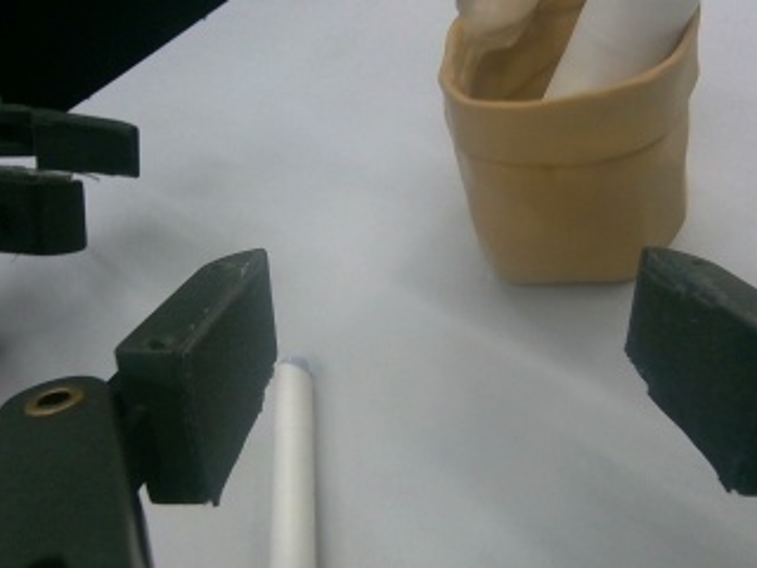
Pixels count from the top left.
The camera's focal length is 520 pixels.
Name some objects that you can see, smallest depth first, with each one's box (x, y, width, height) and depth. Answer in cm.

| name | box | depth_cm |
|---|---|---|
| white cylindrical object | [544, 0, 156, 99] | 11.9 |
| tan cup | [440, 0, 258, 284] | 13.5 |
| white cylindrical object | [272, 360, 45, 208] | 15.0 |

